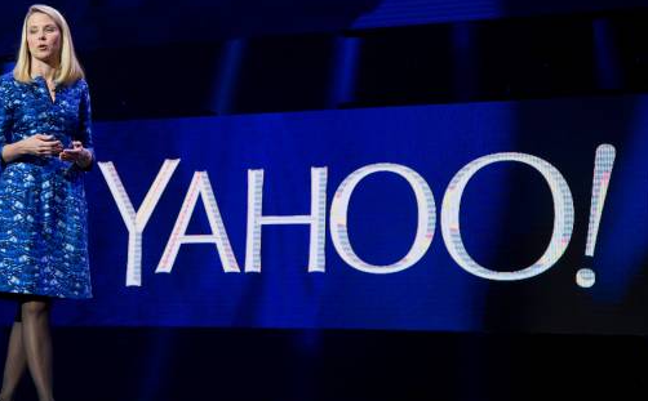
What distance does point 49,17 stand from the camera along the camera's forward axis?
22.9 feet

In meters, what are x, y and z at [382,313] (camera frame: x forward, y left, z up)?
(9.47, -0.22, -0.42)

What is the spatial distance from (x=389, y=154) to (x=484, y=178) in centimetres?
45

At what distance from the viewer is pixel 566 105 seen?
913 cm

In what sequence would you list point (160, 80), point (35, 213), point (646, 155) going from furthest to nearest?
point (160, 80) → point (646, 155) → point (35, 213)

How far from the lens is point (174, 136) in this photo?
10.3m

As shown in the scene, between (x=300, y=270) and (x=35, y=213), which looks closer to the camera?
(x=35, y=213)

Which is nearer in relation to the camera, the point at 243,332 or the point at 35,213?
the point at 35,213

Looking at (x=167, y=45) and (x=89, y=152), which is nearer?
(x=89, y=152)

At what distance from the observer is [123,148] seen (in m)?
10.4

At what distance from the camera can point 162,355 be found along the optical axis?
415 inches

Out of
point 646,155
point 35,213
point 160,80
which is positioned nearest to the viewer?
point 35,213

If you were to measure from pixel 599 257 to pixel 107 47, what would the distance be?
257 cm

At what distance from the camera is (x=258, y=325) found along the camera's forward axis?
9.77 meters

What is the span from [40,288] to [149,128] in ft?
11.8

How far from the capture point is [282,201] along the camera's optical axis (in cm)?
987

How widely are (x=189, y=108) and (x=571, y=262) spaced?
7.16ft

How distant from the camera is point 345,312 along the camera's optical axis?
9576 mm

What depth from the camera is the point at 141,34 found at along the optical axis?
34.0ft

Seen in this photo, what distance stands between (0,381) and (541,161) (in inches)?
119

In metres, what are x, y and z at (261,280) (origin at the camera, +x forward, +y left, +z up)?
(9.84, 0.24, -0.31)

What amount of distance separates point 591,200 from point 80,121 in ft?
7.96

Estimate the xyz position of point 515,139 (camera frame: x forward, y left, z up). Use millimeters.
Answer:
(9238, -688, 218)
